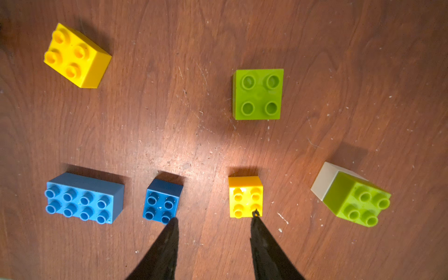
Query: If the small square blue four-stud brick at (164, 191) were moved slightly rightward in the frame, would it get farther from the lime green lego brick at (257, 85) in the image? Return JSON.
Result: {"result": "no"}
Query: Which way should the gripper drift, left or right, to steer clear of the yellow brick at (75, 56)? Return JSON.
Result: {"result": "right"}
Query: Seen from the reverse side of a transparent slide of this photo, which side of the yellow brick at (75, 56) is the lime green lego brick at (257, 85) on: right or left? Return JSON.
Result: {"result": "left"}
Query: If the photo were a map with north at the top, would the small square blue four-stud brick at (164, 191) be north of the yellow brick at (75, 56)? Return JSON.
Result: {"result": "no"}
